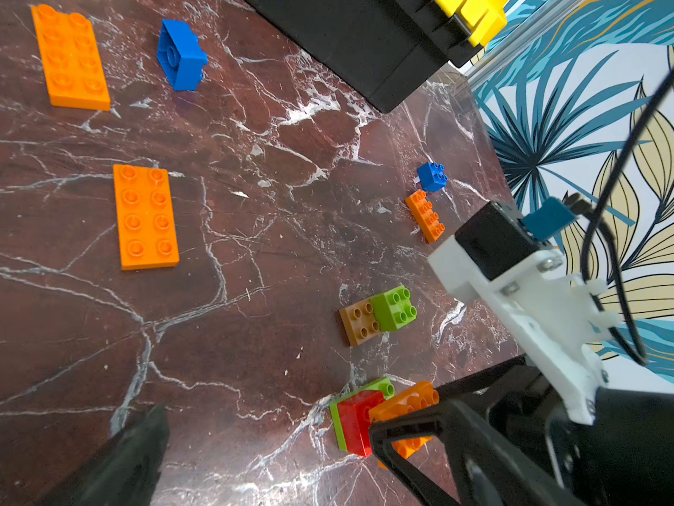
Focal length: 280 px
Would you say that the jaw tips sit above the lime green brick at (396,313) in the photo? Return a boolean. false
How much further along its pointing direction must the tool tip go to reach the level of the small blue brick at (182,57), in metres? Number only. 0.19
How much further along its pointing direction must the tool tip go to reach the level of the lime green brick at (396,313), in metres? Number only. 0.14
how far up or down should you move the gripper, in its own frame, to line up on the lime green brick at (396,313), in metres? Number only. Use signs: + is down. 0.07
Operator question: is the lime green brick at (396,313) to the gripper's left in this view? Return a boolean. false
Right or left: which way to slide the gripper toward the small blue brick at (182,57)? left
